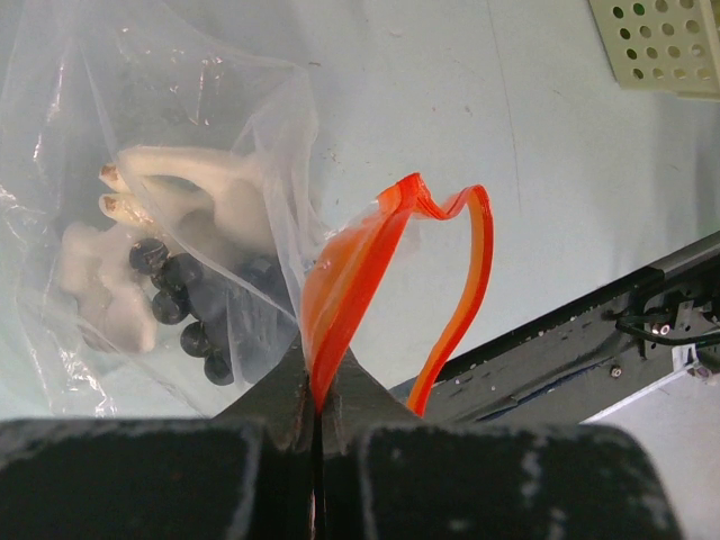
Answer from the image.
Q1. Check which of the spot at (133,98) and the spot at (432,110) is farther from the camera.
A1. spot at (432,110)

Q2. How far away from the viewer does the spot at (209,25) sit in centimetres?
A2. 26

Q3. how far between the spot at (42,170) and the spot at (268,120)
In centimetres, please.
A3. 13

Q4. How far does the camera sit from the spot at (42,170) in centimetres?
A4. 25

